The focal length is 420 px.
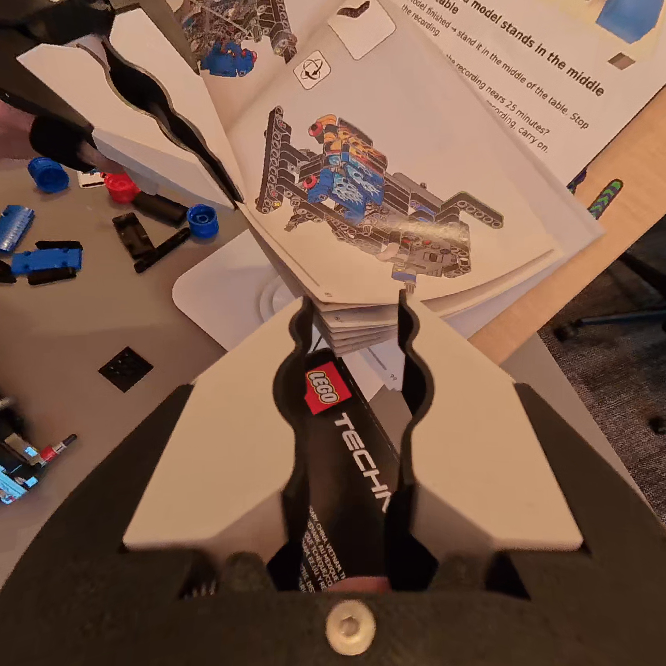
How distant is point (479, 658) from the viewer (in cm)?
4.5

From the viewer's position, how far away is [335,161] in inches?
8.33

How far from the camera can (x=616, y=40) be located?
180mm

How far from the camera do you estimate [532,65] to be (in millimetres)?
197

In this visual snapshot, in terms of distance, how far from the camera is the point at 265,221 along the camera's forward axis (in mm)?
213

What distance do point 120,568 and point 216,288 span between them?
0.391 metres

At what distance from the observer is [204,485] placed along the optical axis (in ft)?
0.234

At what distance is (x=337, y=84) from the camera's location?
0.214m

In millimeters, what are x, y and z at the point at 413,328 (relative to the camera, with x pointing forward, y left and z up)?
(117, -23, 2)

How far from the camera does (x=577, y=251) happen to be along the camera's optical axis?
0.191 meters

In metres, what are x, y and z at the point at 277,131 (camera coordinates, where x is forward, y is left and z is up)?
(0.222, 0.028, 0.106)

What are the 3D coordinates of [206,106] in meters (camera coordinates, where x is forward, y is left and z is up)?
(0.208, 0.061, 0.111)

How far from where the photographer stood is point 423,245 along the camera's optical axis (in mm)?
198
